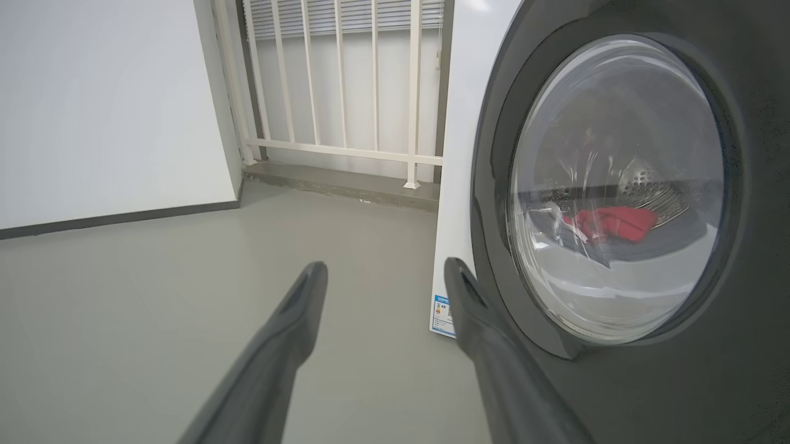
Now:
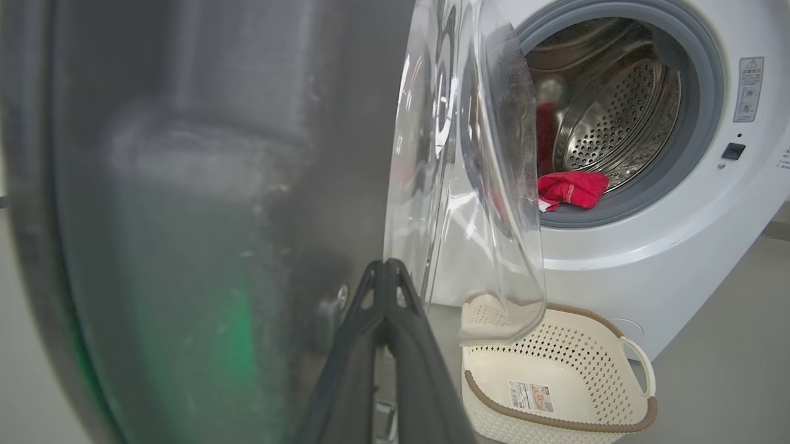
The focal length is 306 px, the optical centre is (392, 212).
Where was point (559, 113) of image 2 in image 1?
[610, 157]
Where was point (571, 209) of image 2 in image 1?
[619, 242]
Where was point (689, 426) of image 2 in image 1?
out of view
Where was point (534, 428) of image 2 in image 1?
out of view
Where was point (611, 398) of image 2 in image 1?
out of view
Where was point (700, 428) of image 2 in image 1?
out of view
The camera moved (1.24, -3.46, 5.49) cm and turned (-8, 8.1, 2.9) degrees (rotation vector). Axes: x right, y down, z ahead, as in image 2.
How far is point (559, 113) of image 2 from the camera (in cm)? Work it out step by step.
Match in image 1: (610, 157)
Lens distortion: small
With the camera's turn undone = (610, 157) rotated by (8, -8.1, -2.9) degrees = (553, 109)
Parallax in x = 553 − 559 = -6 px, too small to triangulate
Estimated depth ≈ 67.9 cm
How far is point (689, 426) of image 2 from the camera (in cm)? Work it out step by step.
Match in image 1: out of view, so can't triangulate
Estimated depth ≈ 50.2 cm
